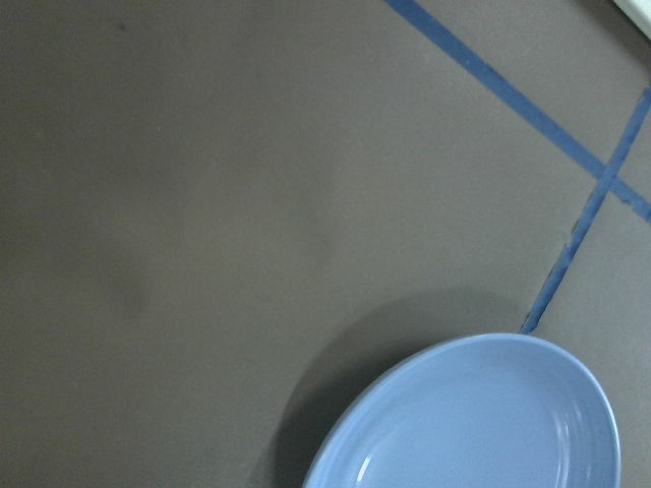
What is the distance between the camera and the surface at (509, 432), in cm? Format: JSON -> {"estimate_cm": 27.4}
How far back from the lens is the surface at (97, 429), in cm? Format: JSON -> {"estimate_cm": 20.8}
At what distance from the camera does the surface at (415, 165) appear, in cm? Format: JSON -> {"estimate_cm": 23.9}
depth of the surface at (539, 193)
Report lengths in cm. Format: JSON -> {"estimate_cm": 26.4}
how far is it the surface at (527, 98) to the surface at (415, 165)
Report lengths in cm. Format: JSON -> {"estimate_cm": 7.6}
